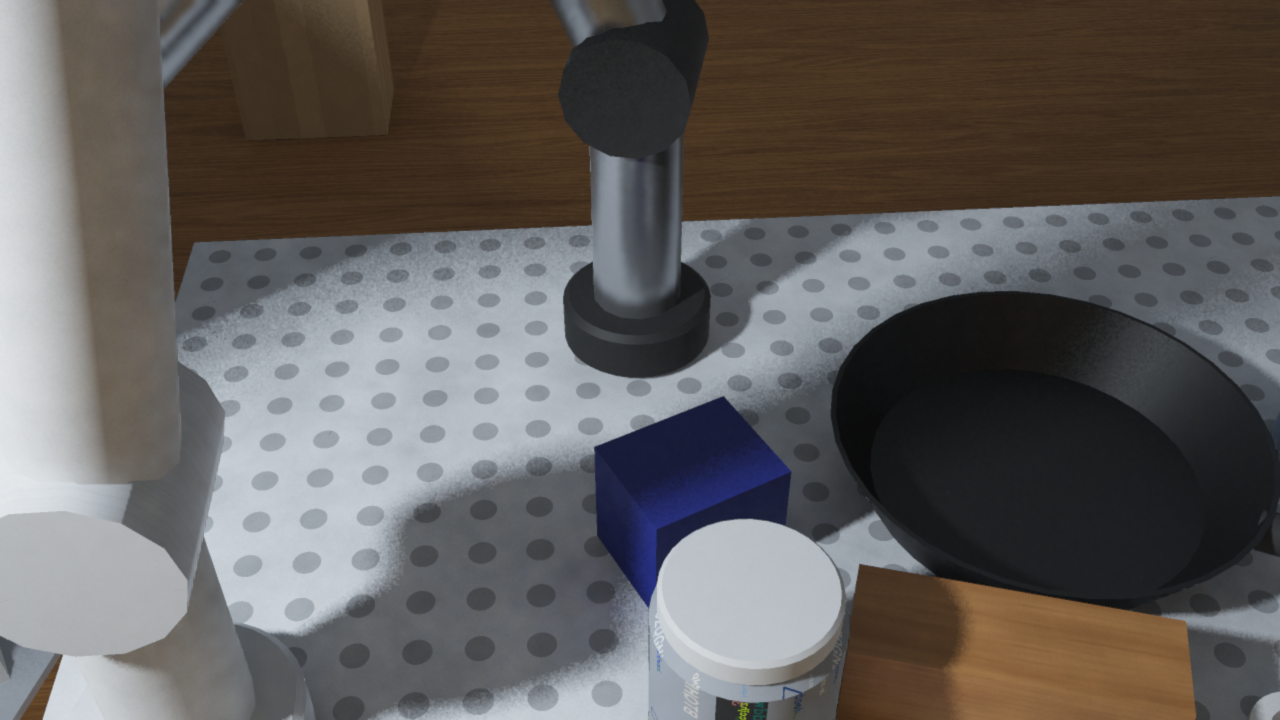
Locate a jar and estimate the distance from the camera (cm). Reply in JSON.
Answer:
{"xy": [747, 627], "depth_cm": 52.5}

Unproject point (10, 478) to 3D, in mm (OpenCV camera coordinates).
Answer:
(-219, 41, 447)

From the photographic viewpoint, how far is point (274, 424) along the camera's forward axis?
0.776m

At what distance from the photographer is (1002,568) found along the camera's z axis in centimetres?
68.7

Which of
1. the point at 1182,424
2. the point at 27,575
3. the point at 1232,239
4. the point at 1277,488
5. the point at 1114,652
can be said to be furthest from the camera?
the point at 1232,239

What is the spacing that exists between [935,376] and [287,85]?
6.114ft

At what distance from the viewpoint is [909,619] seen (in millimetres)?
600

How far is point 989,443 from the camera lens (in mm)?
758

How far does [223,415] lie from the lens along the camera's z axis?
1.723 ft

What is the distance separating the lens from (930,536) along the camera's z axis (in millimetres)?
704

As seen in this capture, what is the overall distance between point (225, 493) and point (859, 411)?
367mm

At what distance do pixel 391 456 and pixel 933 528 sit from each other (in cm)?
31.3

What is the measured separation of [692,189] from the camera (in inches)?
91.83

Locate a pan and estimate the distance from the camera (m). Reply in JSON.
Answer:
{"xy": [1055, 449], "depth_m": 0.754}

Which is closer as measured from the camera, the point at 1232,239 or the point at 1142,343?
the point at 1142,343

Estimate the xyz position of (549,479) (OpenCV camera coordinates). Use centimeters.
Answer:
(-5.2, 6.9, 74.2)

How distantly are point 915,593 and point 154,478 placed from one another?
1.136ft

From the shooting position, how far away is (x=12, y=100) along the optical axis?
1.141ft

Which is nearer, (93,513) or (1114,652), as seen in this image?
(93,513)
